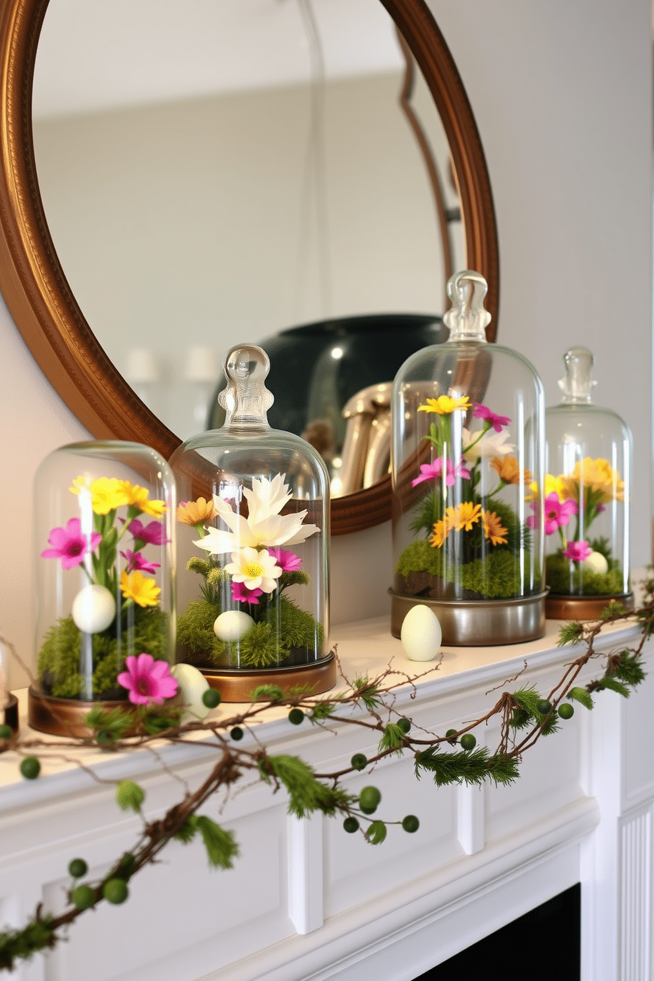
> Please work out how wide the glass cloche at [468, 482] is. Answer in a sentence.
Width-wise, the glass cloche at [468, 482] comes in at 14.9 centimeters.
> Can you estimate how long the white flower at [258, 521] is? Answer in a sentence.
Measured along its longest side, the white flower at [258, 521] is about 9.7 centimeters.
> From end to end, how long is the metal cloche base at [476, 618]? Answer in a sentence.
End to end, the metal cloche base at [476, 618] spans about 15.2 centimeters.
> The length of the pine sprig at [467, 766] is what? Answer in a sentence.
The actual length of the pine sprig at [467, 766] is close to 8.5 centimeters.
